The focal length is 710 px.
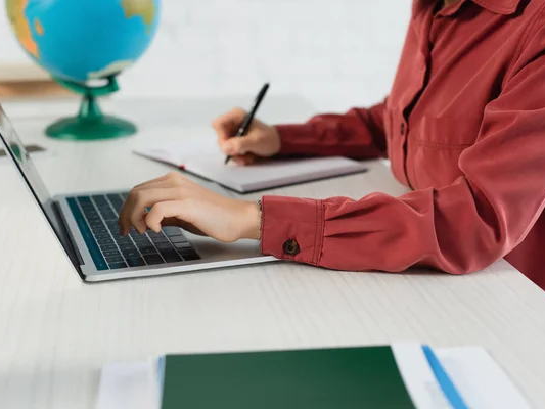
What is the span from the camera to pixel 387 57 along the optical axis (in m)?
2.39

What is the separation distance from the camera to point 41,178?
104 cm

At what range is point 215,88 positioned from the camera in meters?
2.22

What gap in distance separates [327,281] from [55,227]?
0.28 meters

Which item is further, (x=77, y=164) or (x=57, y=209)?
(x=77, y=164)

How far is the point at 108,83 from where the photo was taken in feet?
4.47

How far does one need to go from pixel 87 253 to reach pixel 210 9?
1490mm

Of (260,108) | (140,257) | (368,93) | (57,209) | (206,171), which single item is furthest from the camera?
(368,93)

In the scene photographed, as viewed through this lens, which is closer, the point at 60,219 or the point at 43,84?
the point at 60,219

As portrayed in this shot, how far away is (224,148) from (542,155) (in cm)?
51

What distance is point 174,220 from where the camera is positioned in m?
0.79

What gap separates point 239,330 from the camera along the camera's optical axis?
2.07ft

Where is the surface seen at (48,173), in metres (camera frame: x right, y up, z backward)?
(-0.35, 0.05, -1.09)

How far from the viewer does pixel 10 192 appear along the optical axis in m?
1.00

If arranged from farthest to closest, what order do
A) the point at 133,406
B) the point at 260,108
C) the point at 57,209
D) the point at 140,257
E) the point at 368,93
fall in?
the point at 368,93
the point at 260,108
the point at 57,209
the point at 140,257
the point at 133,406

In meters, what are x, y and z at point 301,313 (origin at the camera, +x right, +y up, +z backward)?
(0.03, -0.10, -0.66)

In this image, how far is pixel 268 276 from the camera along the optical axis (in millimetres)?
740

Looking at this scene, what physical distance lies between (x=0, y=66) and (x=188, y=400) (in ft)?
4.12

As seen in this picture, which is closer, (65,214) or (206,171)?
(65,214)

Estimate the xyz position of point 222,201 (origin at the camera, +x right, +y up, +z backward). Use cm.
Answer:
(-6, 0, -78)

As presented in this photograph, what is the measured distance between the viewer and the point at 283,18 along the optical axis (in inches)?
87.0

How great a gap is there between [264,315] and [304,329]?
0.05m

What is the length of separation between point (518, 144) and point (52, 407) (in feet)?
1.72
